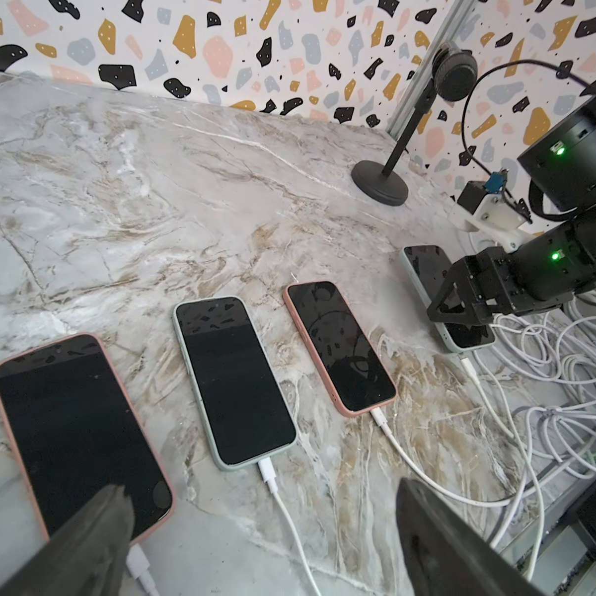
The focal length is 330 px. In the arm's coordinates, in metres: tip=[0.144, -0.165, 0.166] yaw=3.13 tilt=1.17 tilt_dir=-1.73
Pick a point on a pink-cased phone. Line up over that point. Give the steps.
Pink-cased phone: pixel (346, 412)
Going straight down, the gripper lands at: (182, 551)
Gap right in the picture ≈ 0.132 m
Gap up in the picture ≈ 0.101 m
Picture right, in the arm's axes = (cos(yaw), sin(yaw)) = (cos(3.13), sin(3.13)) = (-1.000, 0.012)
Picture up, in the arm's axes = (-sin(yaw), cos(yaw)) = (-0.012, -1.000)
Move = gap right × picture right + gap up × picture up = 0.132 × (-1.000, 0.012) + 0.101 × (-0.012, -1.000) = (-0.133, -0.099) m
Target = tip + move = (0.144, -0.165) + (-0.133, -0.099) = (0.011, -0.264) m
Distance to move = √((-0.133)² + (-0.099)²) = 0.166 m
Lined up already (within 0.02 m)? 0.166 ≥ 0.02, so no
